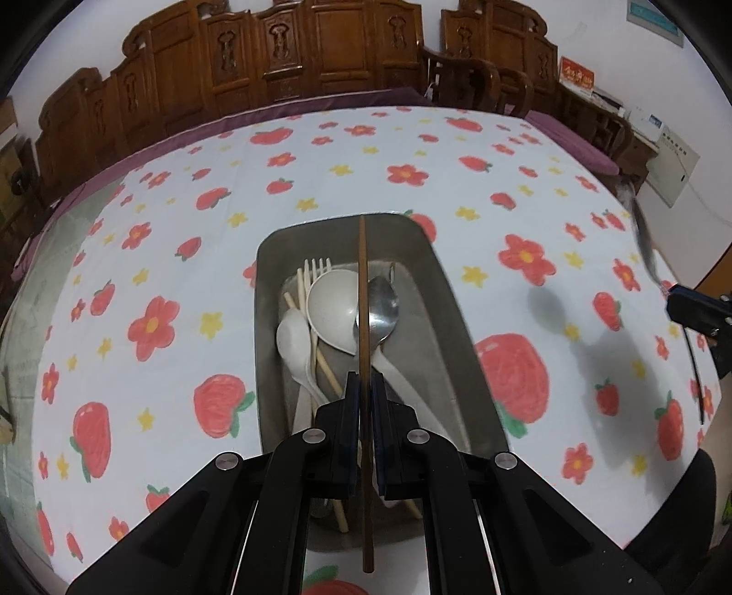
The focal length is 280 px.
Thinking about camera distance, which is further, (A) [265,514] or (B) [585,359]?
(B) [585,359]

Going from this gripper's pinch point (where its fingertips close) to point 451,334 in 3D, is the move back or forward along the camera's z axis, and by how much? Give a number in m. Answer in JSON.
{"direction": "forward", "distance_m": 0.049}

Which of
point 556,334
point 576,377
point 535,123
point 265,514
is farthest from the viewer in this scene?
point 535,123

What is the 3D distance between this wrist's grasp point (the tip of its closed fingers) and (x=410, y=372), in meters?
0.073

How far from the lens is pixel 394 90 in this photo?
2.902ft

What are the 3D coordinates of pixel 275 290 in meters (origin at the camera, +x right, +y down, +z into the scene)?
(-0.072, -0.017, 0.215)

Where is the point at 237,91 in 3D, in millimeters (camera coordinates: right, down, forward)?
(-520, -893, 791)

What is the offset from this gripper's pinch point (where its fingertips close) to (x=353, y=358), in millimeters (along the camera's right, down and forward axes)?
(-8, -1, 68)

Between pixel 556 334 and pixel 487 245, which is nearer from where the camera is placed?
pixel 556 334

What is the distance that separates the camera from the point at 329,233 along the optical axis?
0.697 feet

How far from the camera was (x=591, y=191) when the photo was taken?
0.360 m

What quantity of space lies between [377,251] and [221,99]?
1161 mm

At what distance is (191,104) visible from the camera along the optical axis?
76.4cm

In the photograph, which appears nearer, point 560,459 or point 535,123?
point 560,459

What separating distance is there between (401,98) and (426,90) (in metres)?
0.132

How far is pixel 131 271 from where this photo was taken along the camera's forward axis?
0.832ft

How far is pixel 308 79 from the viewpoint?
2.727 feet

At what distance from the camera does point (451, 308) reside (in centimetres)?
17.2

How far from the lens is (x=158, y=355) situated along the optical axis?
7.86 inches

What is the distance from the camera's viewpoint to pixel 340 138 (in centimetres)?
39.7

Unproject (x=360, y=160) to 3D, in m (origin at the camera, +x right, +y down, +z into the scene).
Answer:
(-0.007, -0.209, 0.352)

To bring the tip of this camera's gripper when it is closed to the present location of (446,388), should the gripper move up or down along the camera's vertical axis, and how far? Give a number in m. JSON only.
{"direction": "down", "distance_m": 0.020}

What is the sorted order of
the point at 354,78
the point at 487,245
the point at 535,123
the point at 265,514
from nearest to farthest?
the point at 265,514 < the point at 487,245 < the point at 535,123 < the point at 354,78

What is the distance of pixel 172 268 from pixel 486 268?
326 mm

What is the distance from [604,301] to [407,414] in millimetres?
291

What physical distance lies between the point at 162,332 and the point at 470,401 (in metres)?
0.262

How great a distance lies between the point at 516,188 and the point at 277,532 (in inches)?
16.92
